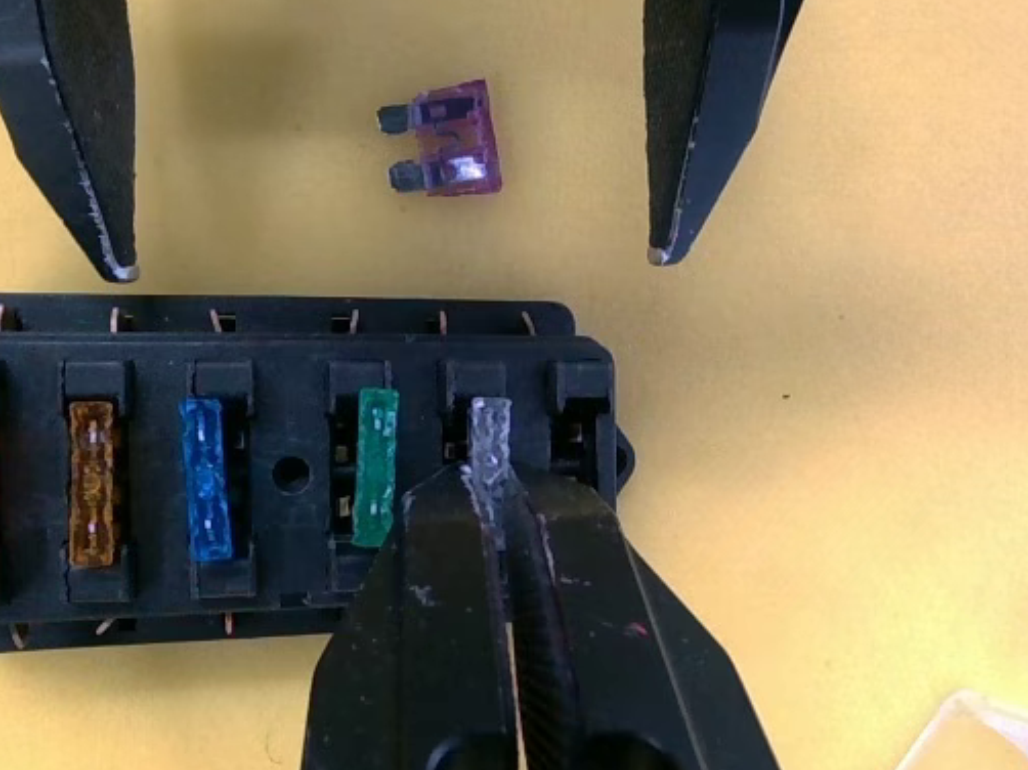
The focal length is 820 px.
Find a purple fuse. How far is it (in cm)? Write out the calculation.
Location: (449, 119)
Endpoints: (431, 92), (447, 195)
Apparent size = √((447 - 431)² + (195 - 92)²) = 104 px
Physical size ≈ 1.7 cm
Distance from the camera = focal length × physical size / apparent size = 820 × 1.7 / 104 = 13.4 cm
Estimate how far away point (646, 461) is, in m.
0.137
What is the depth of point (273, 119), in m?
0.134
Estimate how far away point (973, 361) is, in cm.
14.9
